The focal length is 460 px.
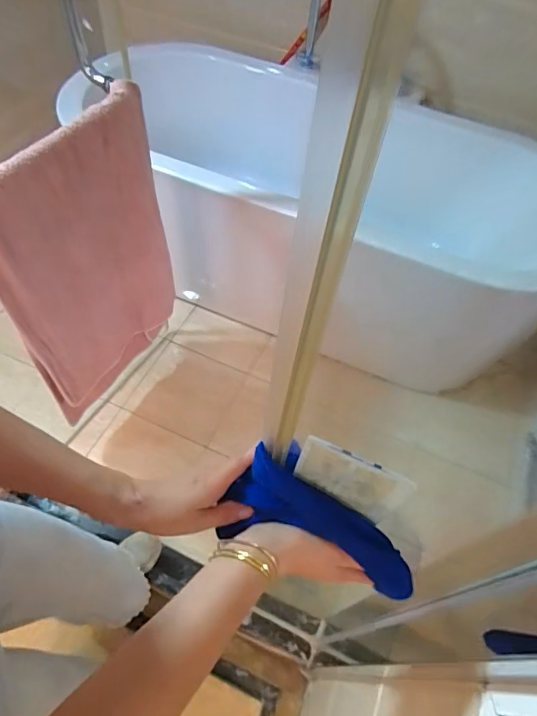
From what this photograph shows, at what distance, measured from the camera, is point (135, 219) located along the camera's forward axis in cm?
109.2

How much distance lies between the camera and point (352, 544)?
37.9 centimetres

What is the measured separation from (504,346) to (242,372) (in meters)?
0.835

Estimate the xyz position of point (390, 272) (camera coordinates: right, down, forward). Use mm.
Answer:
(350, -246, 1326)

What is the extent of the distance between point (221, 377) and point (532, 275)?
0.981 m

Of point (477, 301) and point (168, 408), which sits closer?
point (477, 301)

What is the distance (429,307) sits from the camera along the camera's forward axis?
1.377 m

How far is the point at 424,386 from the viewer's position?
1592mm

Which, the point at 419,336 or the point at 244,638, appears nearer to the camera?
the point at 244,638

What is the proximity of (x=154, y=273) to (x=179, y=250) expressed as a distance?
0.998 ft

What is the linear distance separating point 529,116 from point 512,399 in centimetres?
109.6

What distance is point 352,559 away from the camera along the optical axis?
0.384 metres

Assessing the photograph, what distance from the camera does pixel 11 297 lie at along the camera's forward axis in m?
0.859

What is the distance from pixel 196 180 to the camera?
1262 mm

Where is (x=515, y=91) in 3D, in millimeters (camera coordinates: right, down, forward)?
(906, -980, 1694)

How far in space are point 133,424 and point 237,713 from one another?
81.0cm

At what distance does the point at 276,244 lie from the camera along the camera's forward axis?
4.683 ft

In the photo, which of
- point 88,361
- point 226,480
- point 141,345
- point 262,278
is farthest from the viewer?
point 262,278

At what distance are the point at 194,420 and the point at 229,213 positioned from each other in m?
0.650

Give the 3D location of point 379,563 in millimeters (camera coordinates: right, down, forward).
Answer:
(94, 174, 391)

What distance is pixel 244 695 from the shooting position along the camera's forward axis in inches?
43.15

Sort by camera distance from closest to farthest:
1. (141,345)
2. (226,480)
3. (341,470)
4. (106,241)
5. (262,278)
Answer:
(341,470), (226,480), (106,241), (141,345), (262,278)

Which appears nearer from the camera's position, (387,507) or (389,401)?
(387,507)
